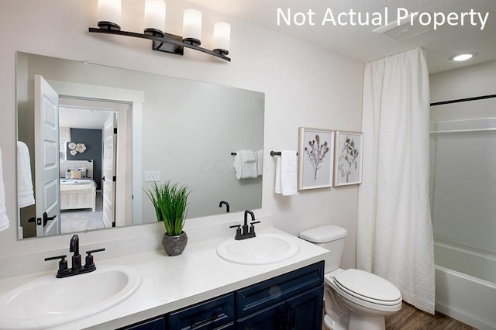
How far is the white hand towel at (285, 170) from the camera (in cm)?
191.0
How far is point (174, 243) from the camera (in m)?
1.378
